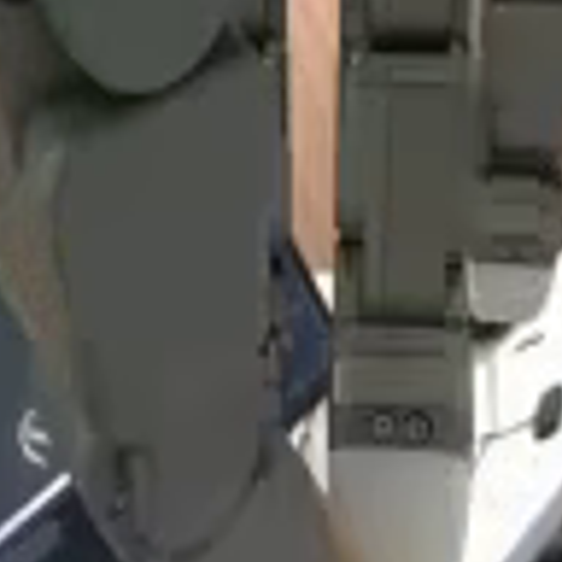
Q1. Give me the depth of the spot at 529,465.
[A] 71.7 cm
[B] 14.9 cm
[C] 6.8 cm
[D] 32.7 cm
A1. A

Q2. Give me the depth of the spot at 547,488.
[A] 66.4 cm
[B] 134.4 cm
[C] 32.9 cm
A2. A

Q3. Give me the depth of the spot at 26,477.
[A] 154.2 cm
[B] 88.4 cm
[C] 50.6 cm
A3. B

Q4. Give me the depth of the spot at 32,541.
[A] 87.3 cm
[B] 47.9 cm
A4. A

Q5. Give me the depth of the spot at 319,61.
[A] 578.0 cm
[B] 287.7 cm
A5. B

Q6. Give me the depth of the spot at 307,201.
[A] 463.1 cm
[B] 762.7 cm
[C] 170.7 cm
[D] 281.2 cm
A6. D

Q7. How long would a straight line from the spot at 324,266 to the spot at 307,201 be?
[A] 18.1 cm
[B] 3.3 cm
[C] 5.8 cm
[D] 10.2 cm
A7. A

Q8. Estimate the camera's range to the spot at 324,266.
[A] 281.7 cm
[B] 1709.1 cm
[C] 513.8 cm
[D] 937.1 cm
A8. A

